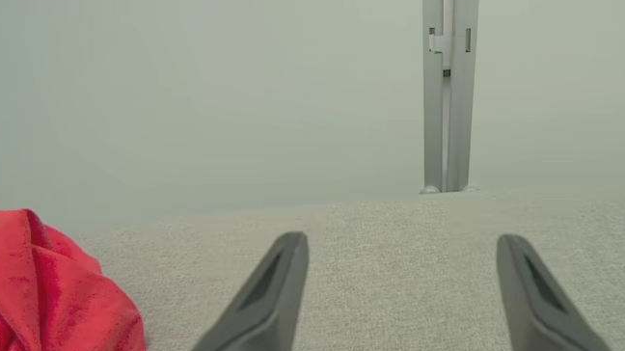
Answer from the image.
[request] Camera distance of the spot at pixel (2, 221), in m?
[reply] 0.290
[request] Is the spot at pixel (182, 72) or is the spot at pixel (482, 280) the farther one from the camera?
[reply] spot at pixel (182, 72)
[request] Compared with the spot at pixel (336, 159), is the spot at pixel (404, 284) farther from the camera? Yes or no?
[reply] no
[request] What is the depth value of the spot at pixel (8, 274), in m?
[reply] 0.258
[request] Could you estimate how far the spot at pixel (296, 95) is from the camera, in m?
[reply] 0.777
